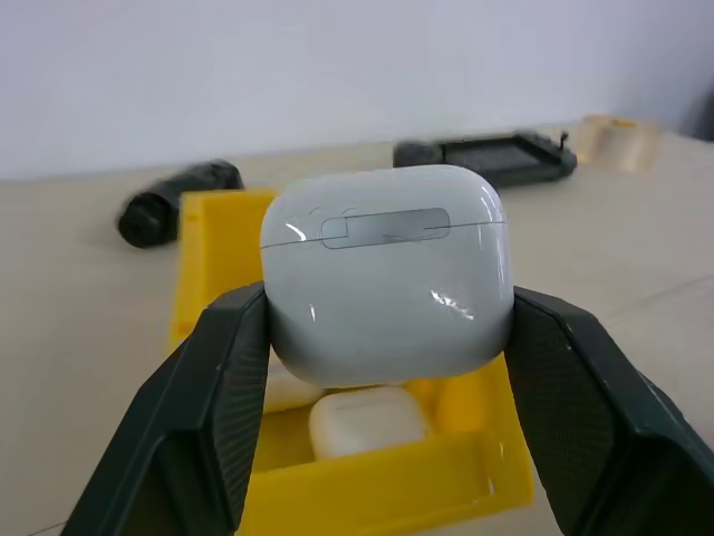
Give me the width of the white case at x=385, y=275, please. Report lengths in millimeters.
I'd say 51 mm.

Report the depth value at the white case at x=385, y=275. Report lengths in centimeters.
It's 9.0 cm away.

